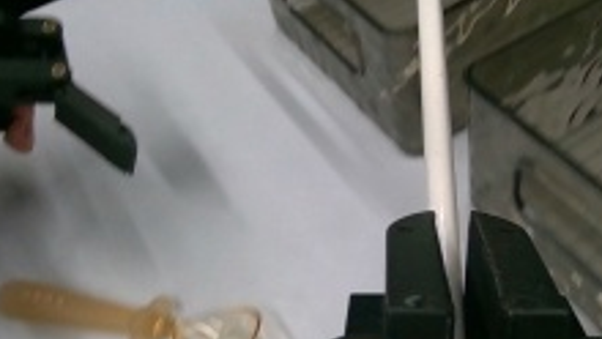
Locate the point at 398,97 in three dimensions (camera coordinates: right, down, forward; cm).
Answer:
(4.5, -3.3, 27.1)

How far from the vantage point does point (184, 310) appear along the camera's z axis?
0.267m

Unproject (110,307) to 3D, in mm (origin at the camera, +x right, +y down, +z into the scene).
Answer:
(-79, 59, 264)

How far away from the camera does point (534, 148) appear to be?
0.188m

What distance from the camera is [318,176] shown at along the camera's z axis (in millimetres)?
299

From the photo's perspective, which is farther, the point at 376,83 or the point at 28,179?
the point at 28,179

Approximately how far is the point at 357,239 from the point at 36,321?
14.8cm

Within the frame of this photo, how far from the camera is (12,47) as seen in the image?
0.270 metres

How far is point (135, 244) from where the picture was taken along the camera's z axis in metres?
0.299

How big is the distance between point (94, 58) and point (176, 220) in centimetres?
15.6

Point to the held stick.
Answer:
[436, 94]

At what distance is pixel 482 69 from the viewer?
216mm

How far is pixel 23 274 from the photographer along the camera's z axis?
0.992ft

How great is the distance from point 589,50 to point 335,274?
0.147 metres

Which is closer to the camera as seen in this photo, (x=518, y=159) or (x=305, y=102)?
(x=518, y=159)

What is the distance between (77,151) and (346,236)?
0.168m

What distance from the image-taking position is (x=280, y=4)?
352mm

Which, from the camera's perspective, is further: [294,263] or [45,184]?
[45,184]
